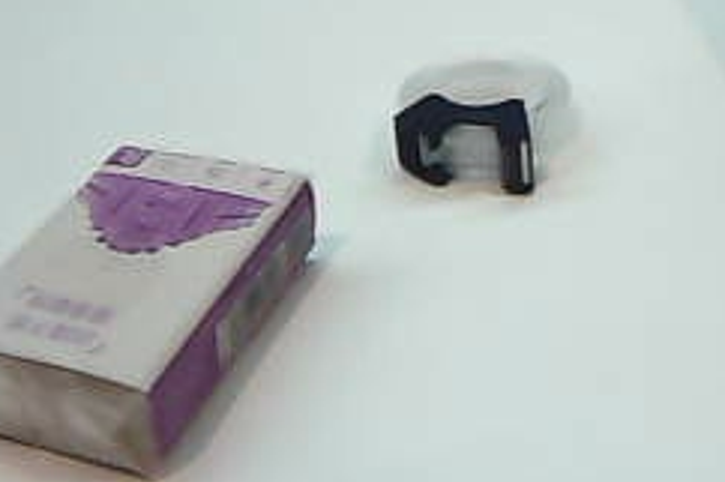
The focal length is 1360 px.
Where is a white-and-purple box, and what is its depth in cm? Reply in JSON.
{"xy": [97, 342], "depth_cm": 28.2}
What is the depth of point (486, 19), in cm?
43.8
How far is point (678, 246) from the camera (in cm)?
33.9
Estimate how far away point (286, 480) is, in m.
0.28
